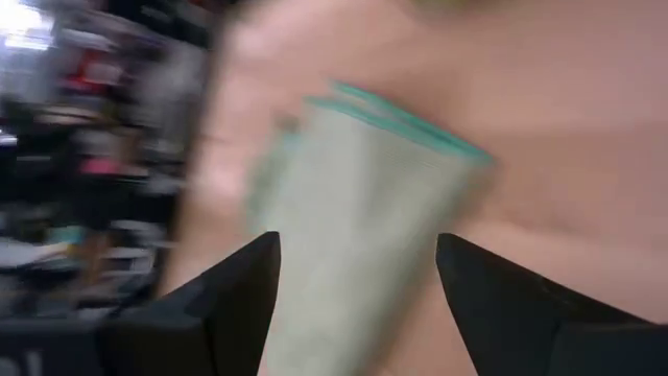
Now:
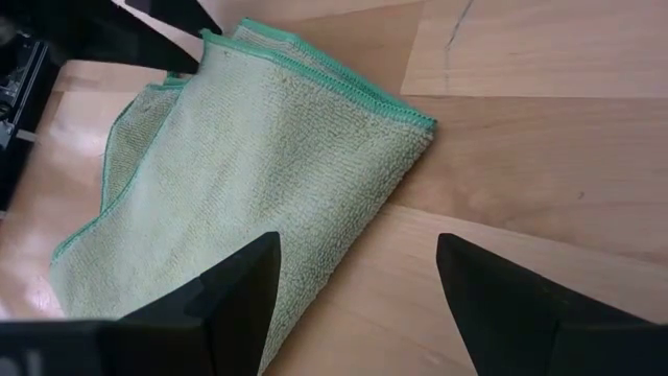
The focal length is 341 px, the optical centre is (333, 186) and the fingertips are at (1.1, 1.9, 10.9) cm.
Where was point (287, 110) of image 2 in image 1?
[374, 153]
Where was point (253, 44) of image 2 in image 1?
[346, 105]
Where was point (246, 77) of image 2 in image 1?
[343, 131]
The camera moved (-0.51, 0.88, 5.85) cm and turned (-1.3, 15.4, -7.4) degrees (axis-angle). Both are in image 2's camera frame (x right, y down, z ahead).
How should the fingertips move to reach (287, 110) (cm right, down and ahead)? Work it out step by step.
In image 1: (374, 153)
Lens distortion: small
Corrected for the turn = (374, 153) rotated by (1.3, -15.4, 7.4) degrees = (286, 145)
Shift in y = 145 − 110 = 35 px
Pixels from centre = 145 − 186 = -41 px
Depth = (focal length × move down − pixels from centre × move ahead) ÷ shift = (341 × 0.88 − (-41) × 5.85) ÷ 35 = (300.08 − (-239.85)) ÷ 35 = 539.93 ÷ 35 = 15.4 cm
Right of the camera = (x − centre x) × depth ÷ focal length = (287 − 333) × 15.4 ÷ 341 = -2.1 cm
Down from the camera = (y − centre y) × depth ÷ focal length = (110 − 186) × 15.4 ÷ 341 = -3.4 cm
Offset = (right, down, depth) − fingertips = (-2.1, -3.4, 15.4) − (1.1, 1.9, 10.9) = (-3.2, -5.3, 4.5) cm
Between the fingers? no
